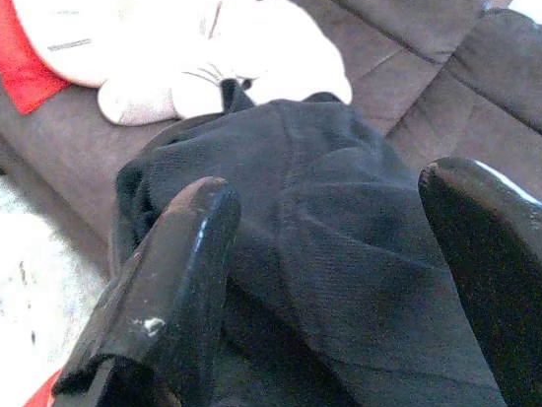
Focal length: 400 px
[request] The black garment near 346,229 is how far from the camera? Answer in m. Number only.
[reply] 0.117
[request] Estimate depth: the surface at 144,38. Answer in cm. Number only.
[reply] 68.2
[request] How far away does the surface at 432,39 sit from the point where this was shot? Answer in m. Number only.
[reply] 0.915
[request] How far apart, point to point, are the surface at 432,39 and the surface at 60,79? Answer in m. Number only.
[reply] 0.792
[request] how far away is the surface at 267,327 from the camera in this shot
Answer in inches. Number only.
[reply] 4.2
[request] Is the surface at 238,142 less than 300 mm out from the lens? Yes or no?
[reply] yes
